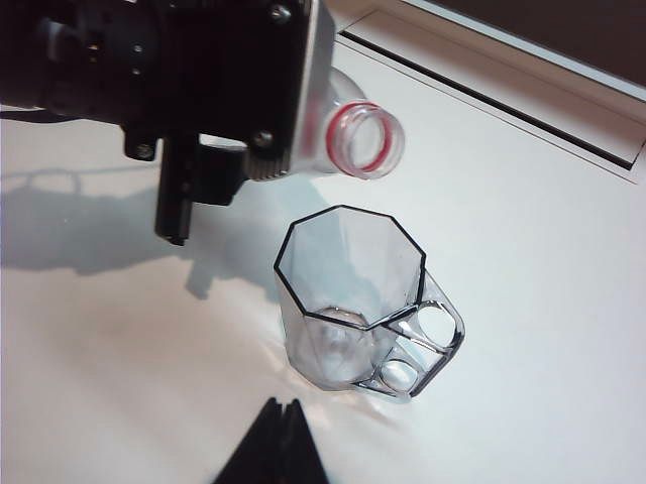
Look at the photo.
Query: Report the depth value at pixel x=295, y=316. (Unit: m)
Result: 0.231 metres
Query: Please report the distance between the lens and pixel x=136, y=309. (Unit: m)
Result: 0.323 metres
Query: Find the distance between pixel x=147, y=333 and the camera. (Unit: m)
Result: 0.312 metres
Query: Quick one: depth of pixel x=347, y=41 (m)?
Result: 0.574 metres
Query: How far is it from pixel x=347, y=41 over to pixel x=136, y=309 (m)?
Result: 0.419 metres
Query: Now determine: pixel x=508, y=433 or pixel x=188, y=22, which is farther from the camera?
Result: pixel x=508, y=433
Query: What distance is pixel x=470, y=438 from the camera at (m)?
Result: 0.285 metres
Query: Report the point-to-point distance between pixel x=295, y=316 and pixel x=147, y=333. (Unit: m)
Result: 0.136 metres
